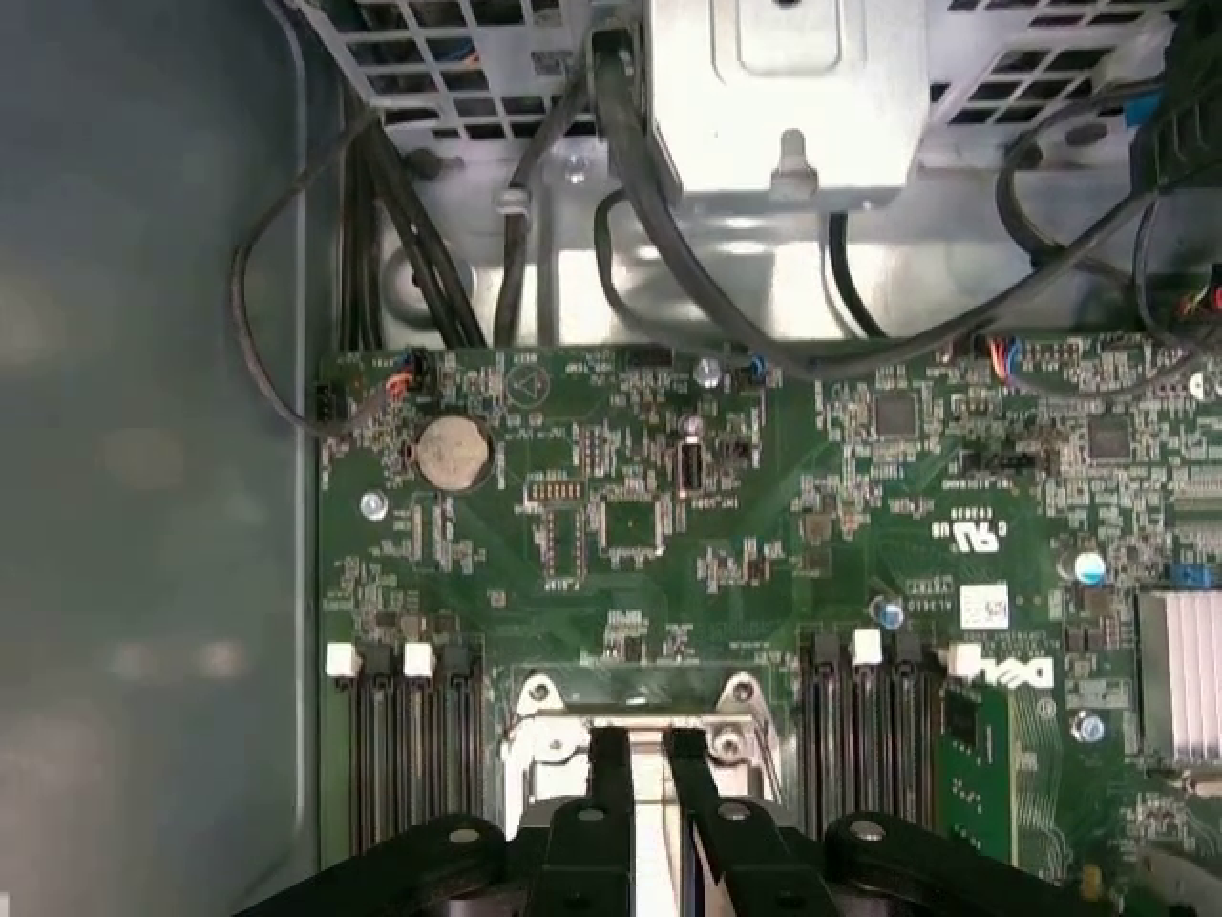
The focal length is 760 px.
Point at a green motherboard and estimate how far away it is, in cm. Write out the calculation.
Pixel: (936, 553)
Edge pixels: (319, 621), (1177, 621)
Span in pixels = 1177 - 319 = 858 px
Physical span ≈ 23.0 cm
Distance from the camera = focal length · physical span / span in pixels = 760 · 23.0 / 858 = 20.4 cm
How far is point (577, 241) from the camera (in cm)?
22.9
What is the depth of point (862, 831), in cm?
10.8
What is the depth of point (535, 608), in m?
0.210
